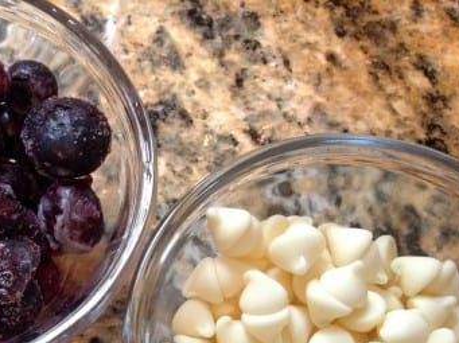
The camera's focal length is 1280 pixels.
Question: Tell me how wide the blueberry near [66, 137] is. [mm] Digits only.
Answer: 17

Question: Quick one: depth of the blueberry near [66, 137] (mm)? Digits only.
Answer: 248

